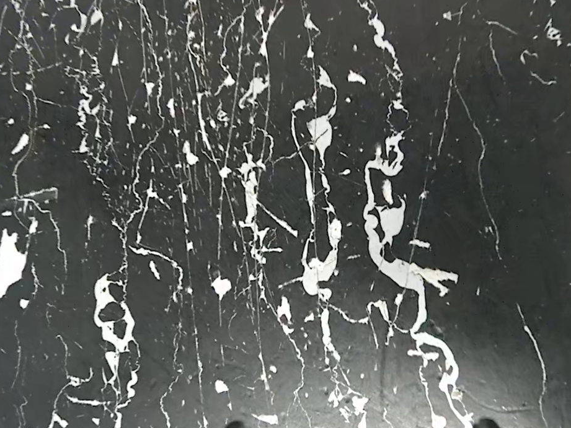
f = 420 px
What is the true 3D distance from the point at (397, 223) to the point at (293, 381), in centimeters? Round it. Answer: 10 centimeters.
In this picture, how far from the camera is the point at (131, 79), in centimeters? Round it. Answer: 28 centimeters.
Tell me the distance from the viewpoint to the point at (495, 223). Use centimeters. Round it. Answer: 20 centimeters.
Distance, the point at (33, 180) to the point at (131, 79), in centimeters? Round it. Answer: 9 centimeters.
